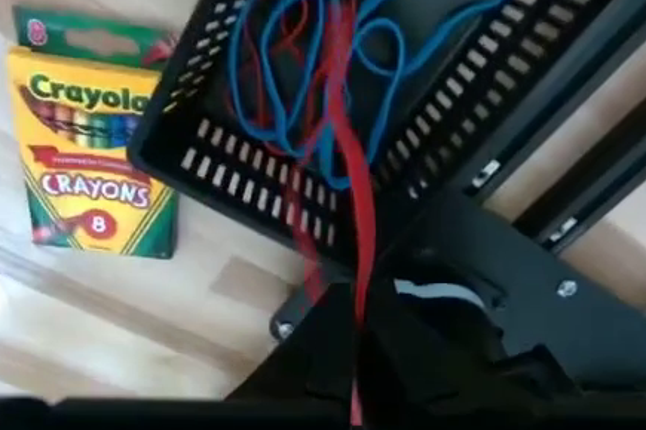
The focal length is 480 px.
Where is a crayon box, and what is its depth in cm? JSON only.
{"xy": [82, 85], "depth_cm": 20.6}
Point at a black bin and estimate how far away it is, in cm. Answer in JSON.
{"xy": [527, 60], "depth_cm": 17.5}
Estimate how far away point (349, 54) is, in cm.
20.5
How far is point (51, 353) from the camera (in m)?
0.306
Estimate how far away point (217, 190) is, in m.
0.191
